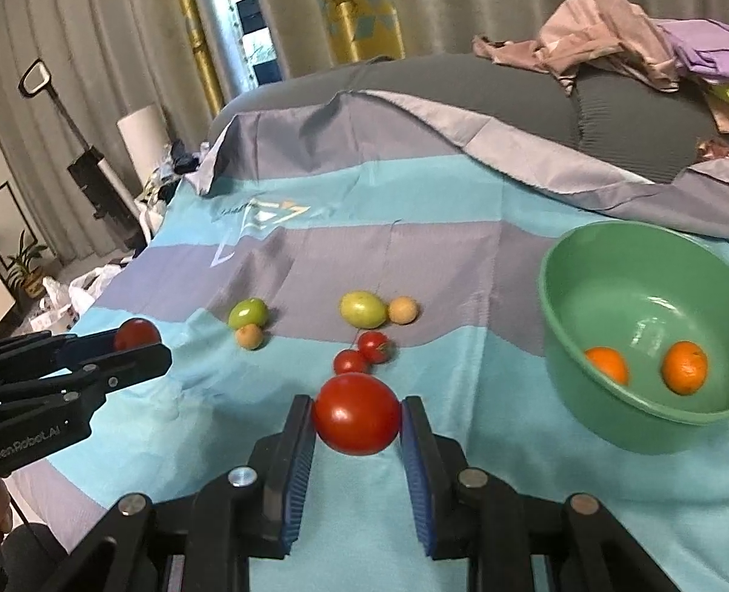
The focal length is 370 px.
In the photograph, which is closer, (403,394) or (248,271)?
(403,394)

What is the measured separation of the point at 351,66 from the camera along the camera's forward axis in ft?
2.21

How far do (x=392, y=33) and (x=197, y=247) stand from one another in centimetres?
85.0

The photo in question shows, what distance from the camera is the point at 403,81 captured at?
582 mm

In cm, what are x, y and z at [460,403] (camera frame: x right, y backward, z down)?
(6.4, -23.4, 7.1)

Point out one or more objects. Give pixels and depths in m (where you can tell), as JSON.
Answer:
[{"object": "yellow-green fruit", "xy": [363, 309], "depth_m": 0.339}, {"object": "green fruit", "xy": [248, 313], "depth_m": 0.369}, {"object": "bright red tomato", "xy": [357, 413], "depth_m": 0.108}, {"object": "green bowl", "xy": [590, 354]}, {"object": "floor cleaner", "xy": [87, 160], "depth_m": 1.090}]

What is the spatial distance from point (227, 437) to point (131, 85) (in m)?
1.51

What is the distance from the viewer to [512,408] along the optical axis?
0.816 ft

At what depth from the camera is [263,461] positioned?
0.09 m

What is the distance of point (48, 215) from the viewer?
66.84 inches

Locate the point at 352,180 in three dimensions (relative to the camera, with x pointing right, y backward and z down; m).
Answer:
(-0.020, -0.637, -0.205)

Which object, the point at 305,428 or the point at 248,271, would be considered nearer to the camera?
the point at 305,428

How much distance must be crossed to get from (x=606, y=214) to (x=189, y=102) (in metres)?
1.37

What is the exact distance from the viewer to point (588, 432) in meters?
0.22

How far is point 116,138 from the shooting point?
4.176 ft

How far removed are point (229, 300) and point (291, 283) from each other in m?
0.08

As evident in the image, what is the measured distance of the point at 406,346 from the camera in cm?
32.5
